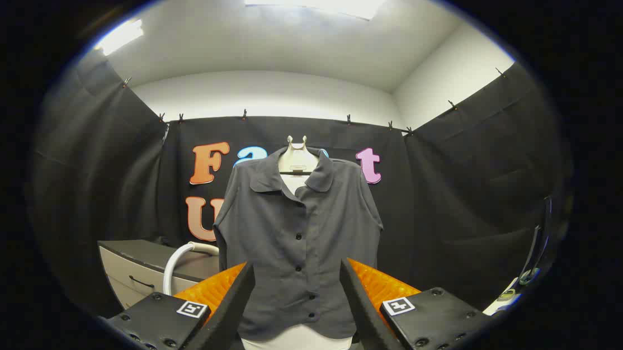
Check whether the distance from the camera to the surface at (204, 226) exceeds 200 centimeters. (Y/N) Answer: N
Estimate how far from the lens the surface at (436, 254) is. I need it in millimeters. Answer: Estimated at 937 millimeters.
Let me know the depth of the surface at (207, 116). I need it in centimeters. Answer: Estimated at 136.7 centimeters.
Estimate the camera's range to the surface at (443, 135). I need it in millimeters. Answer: Depth: 1146 millimeters.
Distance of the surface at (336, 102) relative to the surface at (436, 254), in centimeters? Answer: About 176.8 centimeters.
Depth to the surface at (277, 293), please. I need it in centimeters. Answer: I'd estimate 38.8 centimeters.
